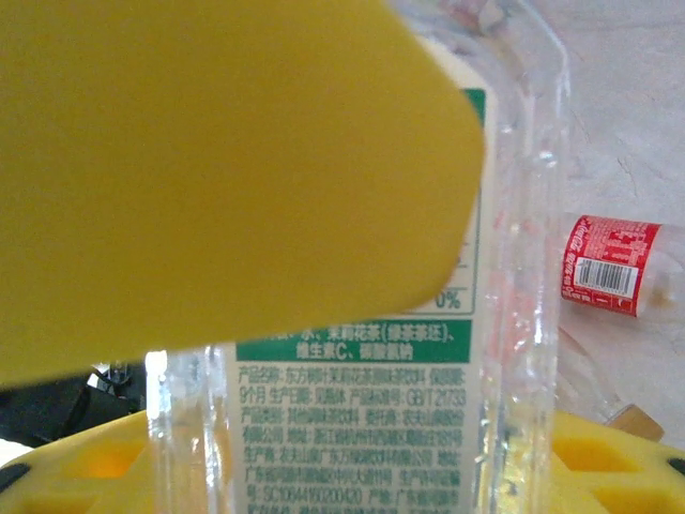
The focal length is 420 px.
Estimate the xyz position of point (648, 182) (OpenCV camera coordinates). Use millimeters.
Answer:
(256, -62, 343)

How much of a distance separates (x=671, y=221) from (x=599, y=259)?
105 millimetres

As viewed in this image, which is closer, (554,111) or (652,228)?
(652,228)

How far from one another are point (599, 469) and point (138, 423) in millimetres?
80

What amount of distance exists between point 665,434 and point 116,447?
0.971 feet

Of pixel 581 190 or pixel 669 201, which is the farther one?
pixel 581 190

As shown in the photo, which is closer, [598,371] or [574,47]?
[598,371]

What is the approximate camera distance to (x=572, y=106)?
433 mm

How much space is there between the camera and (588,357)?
0.943ft

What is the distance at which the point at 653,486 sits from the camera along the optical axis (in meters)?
0.06

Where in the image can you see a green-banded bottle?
(353, 429)

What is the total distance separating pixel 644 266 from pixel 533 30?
1.388 feet

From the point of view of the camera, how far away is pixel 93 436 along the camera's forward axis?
7.1 centimetres

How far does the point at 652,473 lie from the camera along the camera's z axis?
0.191 feet

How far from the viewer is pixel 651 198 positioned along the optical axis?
1.092 ft

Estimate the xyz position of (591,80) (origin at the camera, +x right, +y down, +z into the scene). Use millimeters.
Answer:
(270, -189, 442)

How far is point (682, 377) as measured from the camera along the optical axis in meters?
0.26

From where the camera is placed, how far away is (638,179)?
348mm
